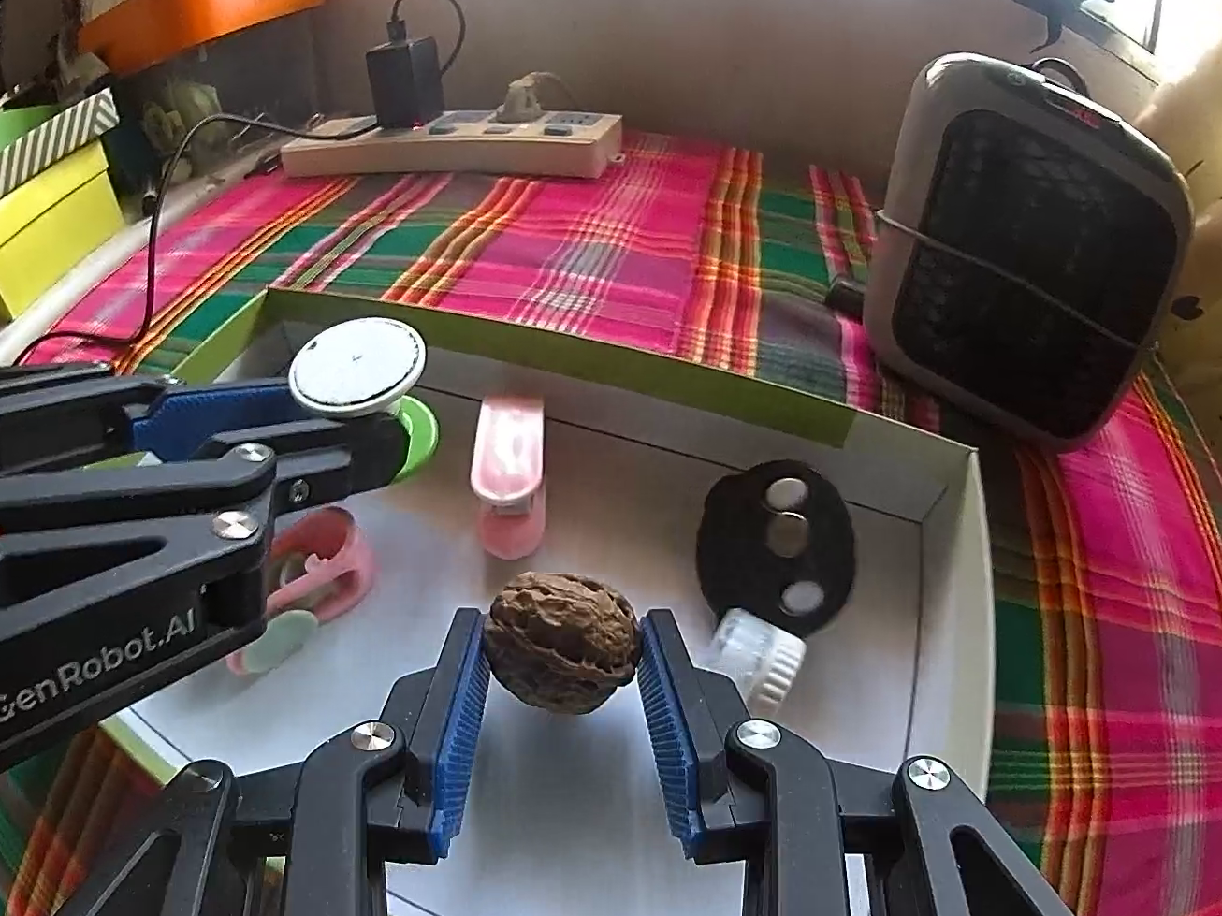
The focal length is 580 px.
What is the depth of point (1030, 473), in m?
0.166
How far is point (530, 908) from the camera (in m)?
0.097
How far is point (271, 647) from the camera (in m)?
0.128
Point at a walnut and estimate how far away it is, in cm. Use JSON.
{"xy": [561, 650], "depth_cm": 10.4}
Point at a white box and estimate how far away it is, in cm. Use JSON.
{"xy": [959, 603], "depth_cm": 11.2}
